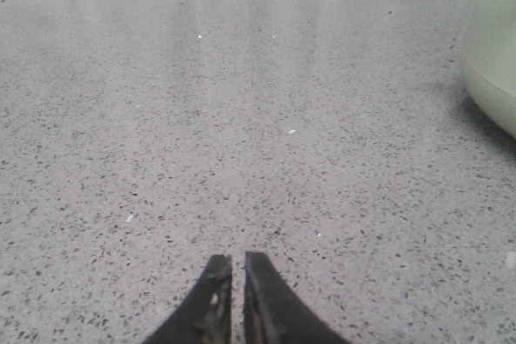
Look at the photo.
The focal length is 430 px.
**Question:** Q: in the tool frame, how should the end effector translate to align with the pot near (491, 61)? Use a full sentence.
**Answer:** The planar move that aligns the end effector with the pot near (491, 61) is 5.6 inches right and 2.0 inches up.

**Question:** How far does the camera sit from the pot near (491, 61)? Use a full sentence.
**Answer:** The distance between the lens and the pot near (491, 61) is 9.5 inches.

